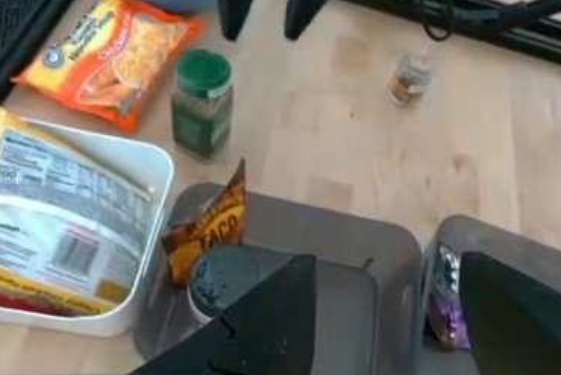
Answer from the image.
Relative to my fingers, the green-lidded jar at (202, 102) is on my left.
Counting only the direction the gripper points, the green-lidded jar at (202, 102) is ahead of the jaw tips by 12.0 inches.
